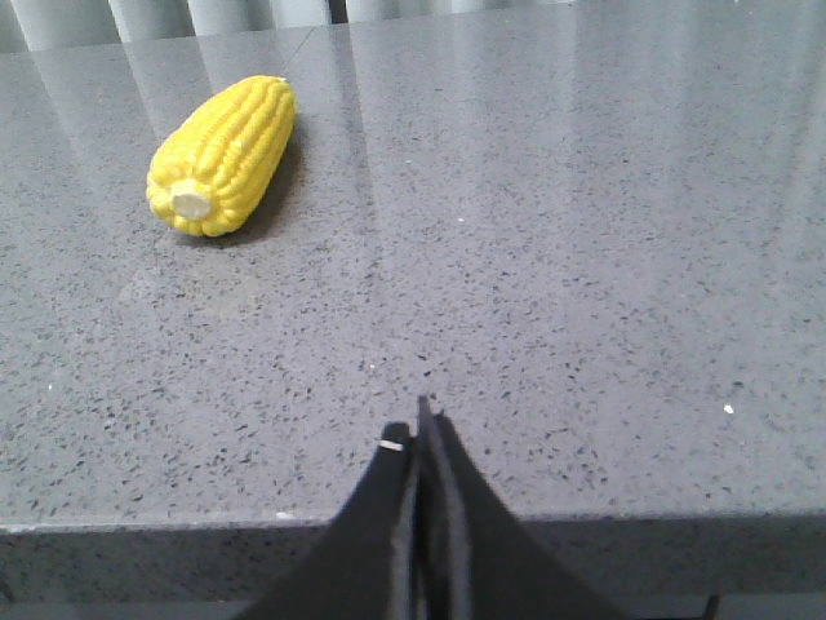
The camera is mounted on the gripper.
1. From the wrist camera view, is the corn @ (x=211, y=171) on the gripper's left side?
yep
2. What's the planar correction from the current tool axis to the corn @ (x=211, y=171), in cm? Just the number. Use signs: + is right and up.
[-9.2, 2.3]
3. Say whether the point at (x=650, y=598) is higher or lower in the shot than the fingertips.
lower
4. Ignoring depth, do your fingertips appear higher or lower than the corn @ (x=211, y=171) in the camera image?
lower
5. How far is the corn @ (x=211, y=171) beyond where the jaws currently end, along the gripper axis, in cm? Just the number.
18.5
